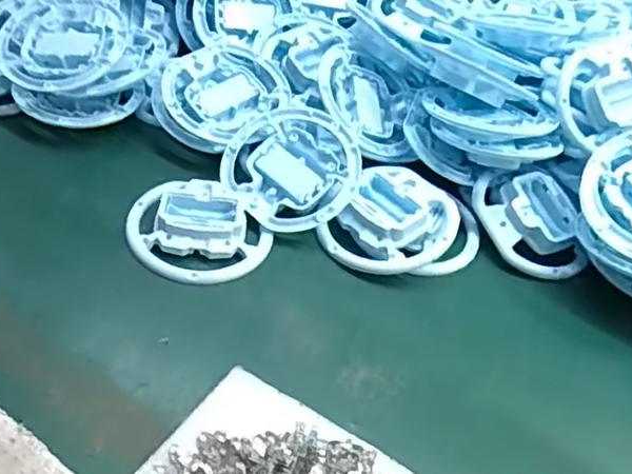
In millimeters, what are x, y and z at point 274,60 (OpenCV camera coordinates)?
(-37, -157, 594)

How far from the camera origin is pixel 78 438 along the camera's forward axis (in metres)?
0.36

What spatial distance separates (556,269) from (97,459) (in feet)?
1.17

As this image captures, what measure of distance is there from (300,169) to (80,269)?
184 mm

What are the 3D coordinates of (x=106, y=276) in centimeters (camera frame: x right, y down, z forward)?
(-13.9, 2.6, 43.9)

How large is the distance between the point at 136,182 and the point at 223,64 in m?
0.14

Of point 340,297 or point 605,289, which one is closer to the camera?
point 340,297

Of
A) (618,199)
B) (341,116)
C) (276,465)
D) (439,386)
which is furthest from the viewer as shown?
(341,116)

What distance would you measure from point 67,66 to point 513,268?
39.9 centimetres

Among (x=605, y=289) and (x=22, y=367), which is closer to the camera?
(x=22, y=367)

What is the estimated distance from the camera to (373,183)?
1.696 ft

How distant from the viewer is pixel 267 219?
0.50 m

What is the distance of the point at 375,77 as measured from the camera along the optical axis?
591mm

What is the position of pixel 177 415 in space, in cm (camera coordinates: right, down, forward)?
(-8.0, 10.2, 38.0)

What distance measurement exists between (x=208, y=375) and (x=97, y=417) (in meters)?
0.07

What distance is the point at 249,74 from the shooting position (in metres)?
0.58

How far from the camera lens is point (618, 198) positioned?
1.625 feet

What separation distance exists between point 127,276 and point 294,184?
149mm

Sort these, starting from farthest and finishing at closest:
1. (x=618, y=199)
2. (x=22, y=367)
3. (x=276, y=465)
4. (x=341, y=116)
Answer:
(x=341, y=116)
(x=618, y=199)
(x=22, y=367)
(x=276, y=465)

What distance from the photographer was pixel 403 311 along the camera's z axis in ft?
1.52

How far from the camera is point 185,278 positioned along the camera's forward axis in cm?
44.9

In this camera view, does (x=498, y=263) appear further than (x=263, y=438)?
Yes

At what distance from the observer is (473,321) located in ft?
1.53
